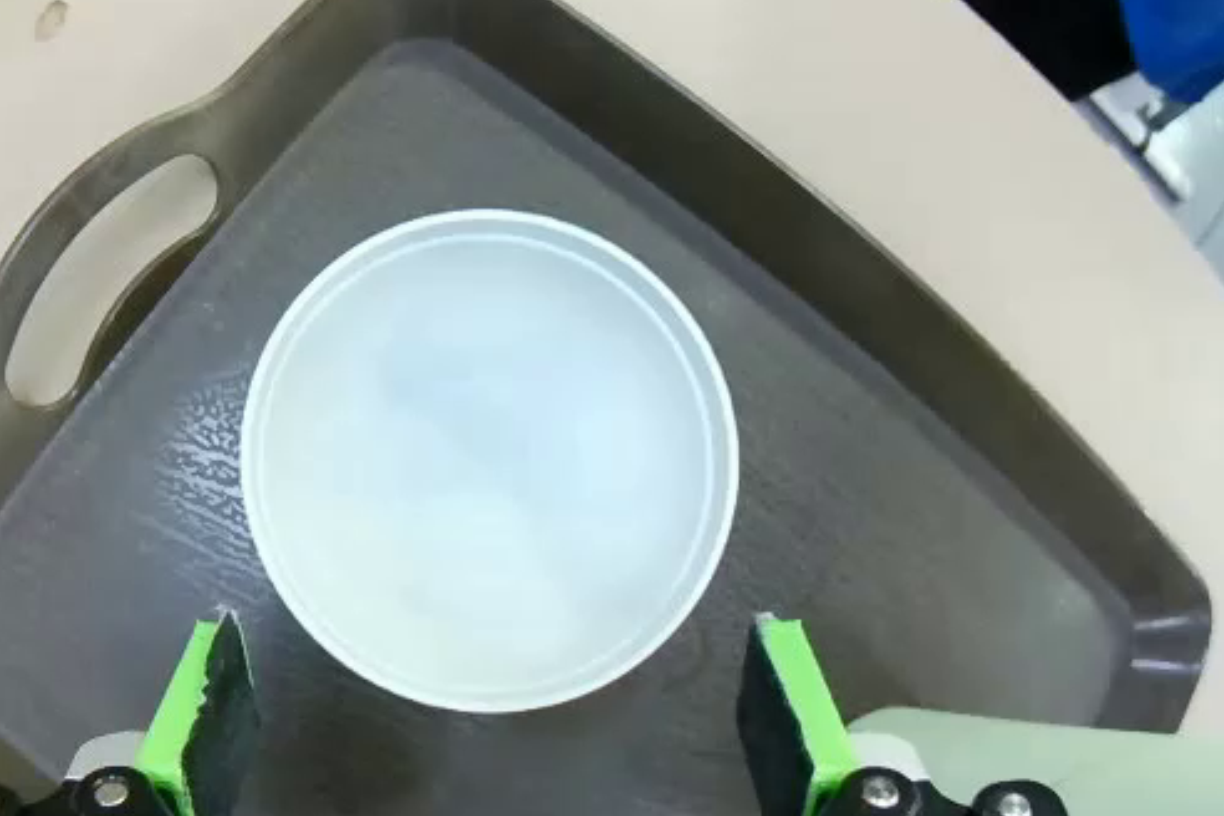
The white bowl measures 11 cm across.
